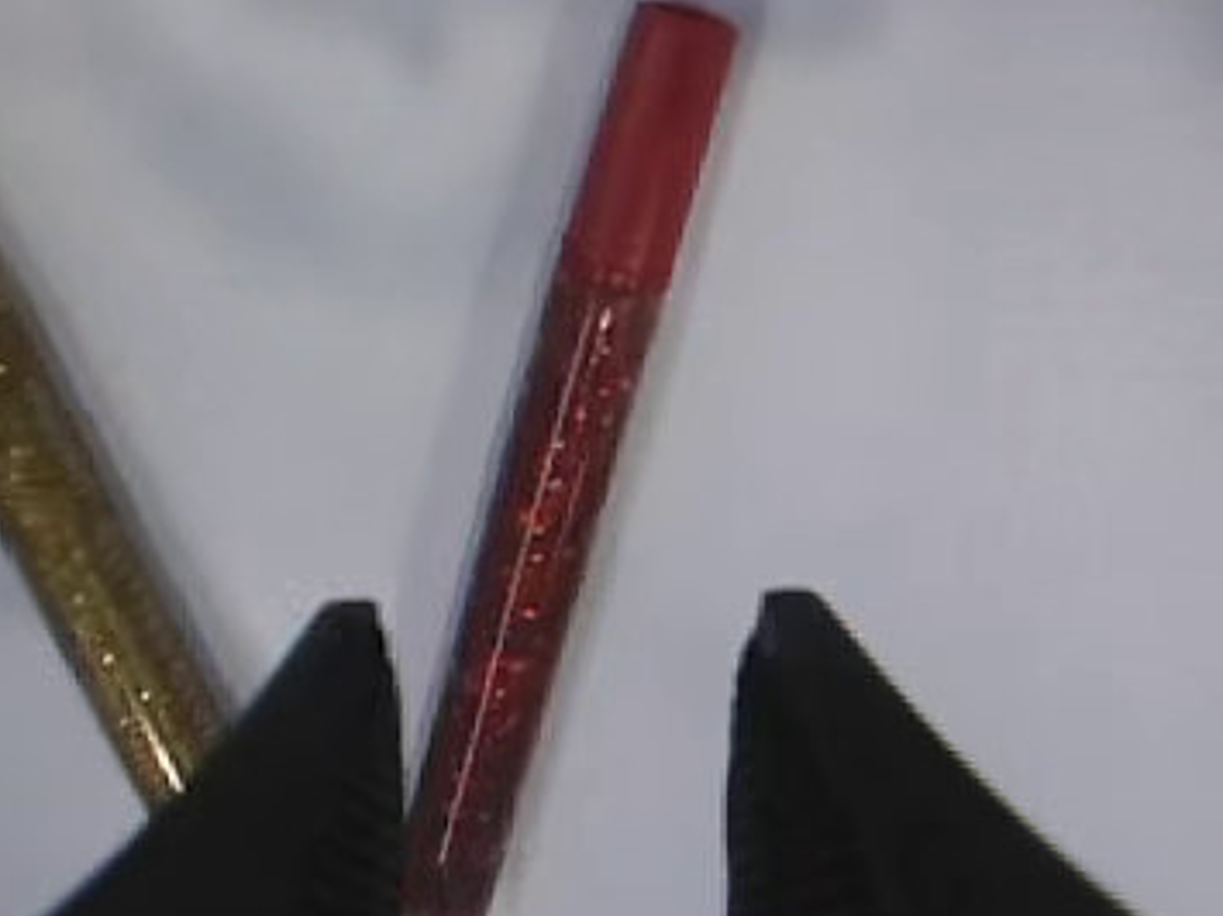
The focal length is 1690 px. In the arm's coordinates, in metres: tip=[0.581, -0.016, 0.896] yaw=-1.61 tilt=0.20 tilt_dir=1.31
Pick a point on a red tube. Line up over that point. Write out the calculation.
Red tube: pixel (573, 445)
Where the gripper would land: (677, 248)
Gap right in the image ≈ -0.011 m
Gap up in the image ≈ -0.024 m
Image right, in the arm's axes = (cos(yaw), sin(yaw)) = (cos(-1.61), sin(-1.61)) = (-0.039, -0.999)
Image up, in the arm's axes = (-sin(yaw), cos(yaw)) = (0.999, -0.039)
Move = gap right * image right + gap up * image up = -0.011 * (-0.039, -0.999) + (-0.024) * (0.999, -0.039) = (-0.024, 0.012) m
Goal = tip + move = (0.581, -0.016) + (-0.024, 0.012) = (0.557, -0.004) m
Distance to move = sqrt((-0.024)^2 + 0.012^2) = 0.027 m
Already lined up (within 0.02 m)? 0.027 >= 0.02, so no
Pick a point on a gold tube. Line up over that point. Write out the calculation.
Gold tube: pixel (15, 432)
Where the gripper would land: (677, 248)
Gap right in the image ≈ -0.083 m
Gap up in the image ≈ -0.029 m
Image right, in the arm's axes = (cos(yaw), sin(yaw)) = (cos(-1.61), sin(-1.61)) = (-0.039, -0.999)
Image up, in the arm's axes = (-sin(yaw), cos(yaw)) = (0.999, -0.039)
Move = gap right * image right + gap up * image up = -0.083 * (-0.039, -0.999) + (-0.029) * (0.999, -0.039) = (-0.026, 0.084) m
Goal = tip + move = (0.581, -0.016) + (-0.026, 0.084) = (0.555, 0.068) m
Distance to move = sqrt((-0.026)^2 + 0.084^2) = 0.088 m
Already lined up (within 0.02 m)? 0.088 >= 0.02, so no
